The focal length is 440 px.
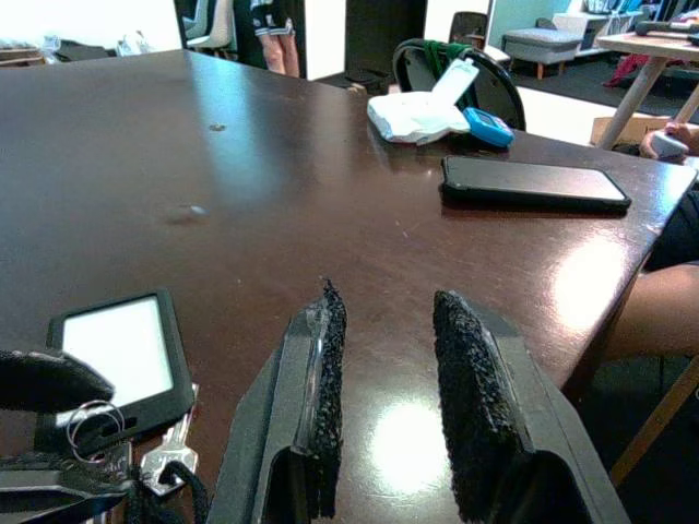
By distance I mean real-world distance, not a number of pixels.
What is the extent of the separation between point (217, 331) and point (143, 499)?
0.098m

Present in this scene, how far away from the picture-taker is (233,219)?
15.04 inches

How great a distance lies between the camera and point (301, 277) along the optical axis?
12.04 inches

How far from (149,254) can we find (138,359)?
4.68 inches

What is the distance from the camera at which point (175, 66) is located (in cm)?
91.5

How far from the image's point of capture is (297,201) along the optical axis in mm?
414

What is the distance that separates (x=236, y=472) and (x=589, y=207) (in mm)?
399

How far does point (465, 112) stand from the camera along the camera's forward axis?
53.1cm

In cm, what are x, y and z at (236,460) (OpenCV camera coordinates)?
(-1.7, 3.1, 6.7)

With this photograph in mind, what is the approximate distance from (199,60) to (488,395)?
1.048 meters

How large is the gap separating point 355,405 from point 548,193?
0.280 metres

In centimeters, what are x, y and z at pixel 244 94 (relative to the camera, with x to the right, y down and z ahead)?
(-17.3, -26.5, 72.8)

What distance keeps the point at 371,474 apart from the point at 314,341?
122 mm

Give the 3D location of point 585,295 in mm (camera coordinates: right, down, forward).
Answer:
(152, 26, 282)

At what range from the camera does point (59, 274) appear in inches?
12.19

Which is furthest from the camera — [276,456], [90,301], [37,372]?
[90,301]

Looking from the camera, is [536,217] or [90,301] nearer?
[90,301]

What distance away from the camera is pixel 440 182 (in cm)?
44.4

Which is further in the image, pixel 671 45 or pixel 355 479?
pixel 671 45

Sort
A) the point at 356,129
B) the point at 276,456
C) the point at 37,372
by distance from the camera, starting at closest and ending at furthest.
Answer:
the point at 276,456
the point at 37,372
the point at 356,129

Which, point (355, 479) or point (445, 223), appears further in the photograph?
point (445, 223)

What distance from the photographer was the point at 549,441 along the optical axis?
6.7 centimetres

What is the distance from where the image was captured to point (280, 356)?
0.271 feet
